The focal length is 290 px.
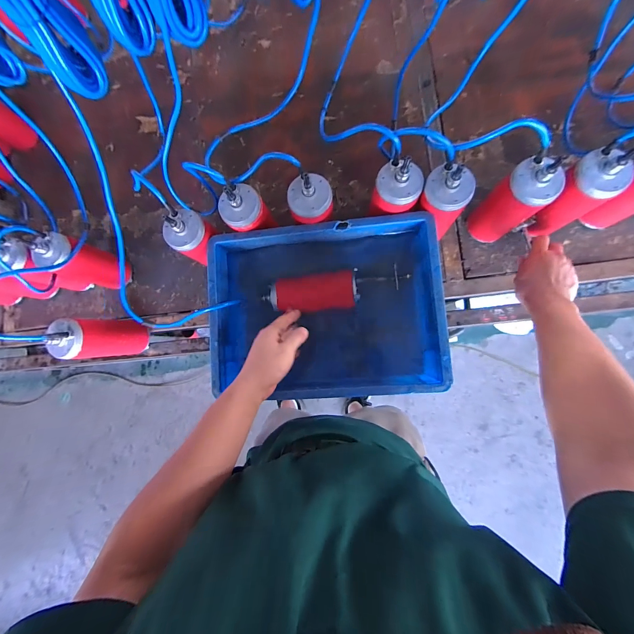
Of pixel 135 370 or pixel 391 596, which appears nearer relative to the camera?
pixel 391 596

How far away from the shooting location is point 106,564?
30.0 cm

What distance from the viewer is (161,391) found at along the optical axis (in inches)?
58.12

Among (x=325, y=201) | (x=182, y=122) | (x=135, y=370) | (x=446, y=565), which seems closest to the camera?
(x=446, y=565)

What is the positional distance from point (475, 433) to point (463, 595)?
1250 millimetres

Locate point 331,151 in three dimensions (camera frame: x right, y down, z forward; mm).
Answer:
(33, -375, 657)

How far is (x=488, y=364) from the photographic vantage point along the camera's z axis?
1.292 m

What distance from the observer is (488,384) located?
1.294 meters

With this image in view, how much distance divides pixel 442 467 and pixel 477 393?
1.184 feet

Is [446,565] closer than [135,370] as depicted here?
Yes

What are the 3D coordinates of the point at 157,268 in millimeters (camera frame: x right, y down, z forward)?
(-381, -116, 693)

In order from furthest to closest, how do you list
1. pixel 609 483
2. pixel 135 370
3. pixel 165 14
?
pixel 135 370 > pixel 165 14 > pixel 609 483

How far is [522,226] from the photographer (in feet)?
1.821

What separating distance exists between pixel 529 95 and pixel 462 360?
3.181ft

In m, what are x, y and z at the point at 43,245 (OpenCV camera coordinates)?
(-0.502, -0.131, 0.531)

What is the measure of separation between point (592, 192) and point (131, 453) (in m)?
1.946

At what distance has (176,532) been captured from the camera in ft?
1.059

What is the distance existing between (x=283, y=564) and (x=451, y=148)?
0.518 m

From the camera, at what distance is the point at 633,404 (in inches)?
12.00

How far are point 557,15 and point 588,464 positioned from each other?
86.9 centimetres

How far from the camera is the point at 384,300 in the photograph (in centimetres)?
58.8

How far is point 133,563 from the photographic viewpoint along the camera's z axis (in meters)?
0.302

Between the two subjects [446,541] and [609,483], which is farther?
[609,483]
